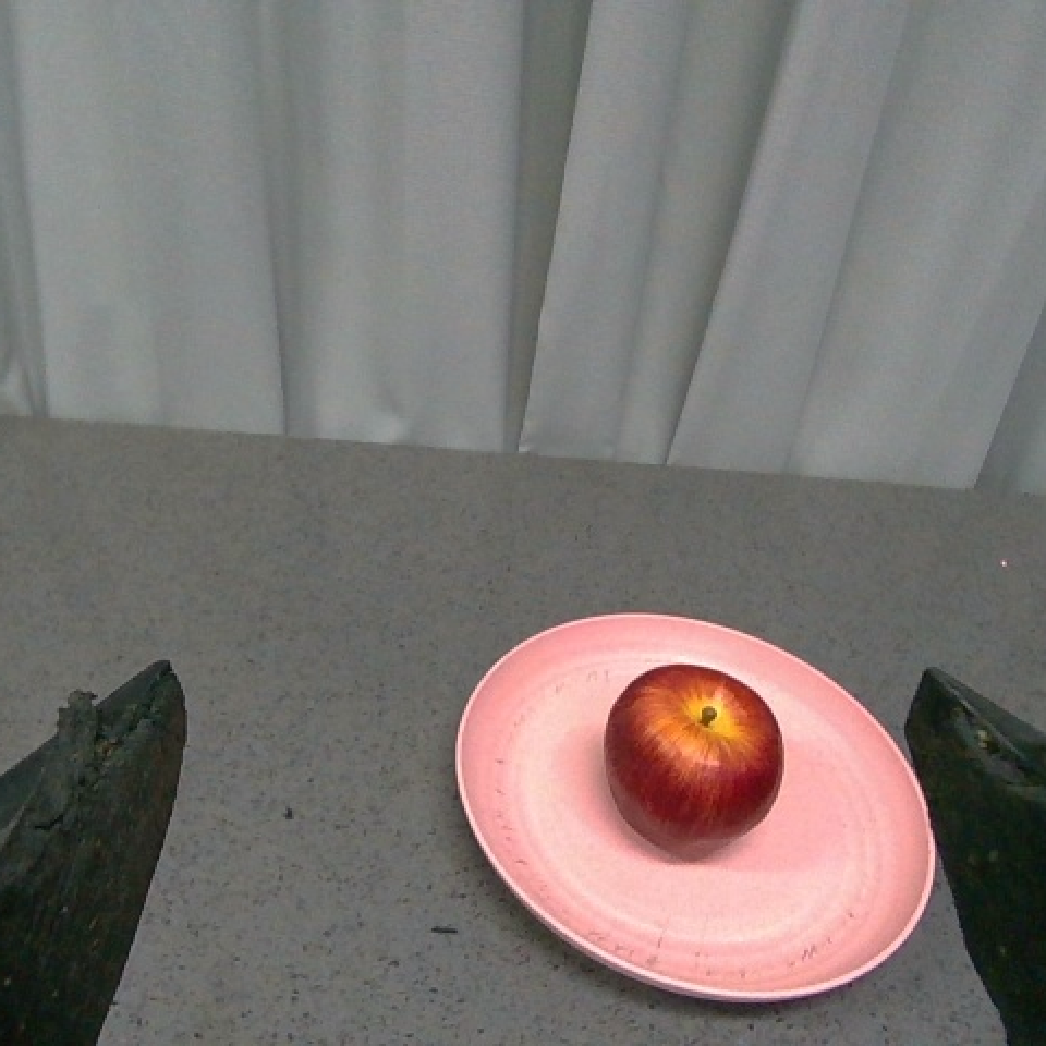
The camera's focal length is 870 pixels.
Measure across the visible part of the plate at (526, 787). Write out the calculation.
Physical size ≈ 22.1 cm
Opposite edges: (470, 696), (918, 920)
Apparent size = √((918 - 470)² + (920 - 696)²) = 501 px
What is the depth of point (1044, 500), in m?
0.73
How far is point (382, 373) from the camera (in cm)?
70.5
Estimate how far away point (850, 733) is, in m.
0.46
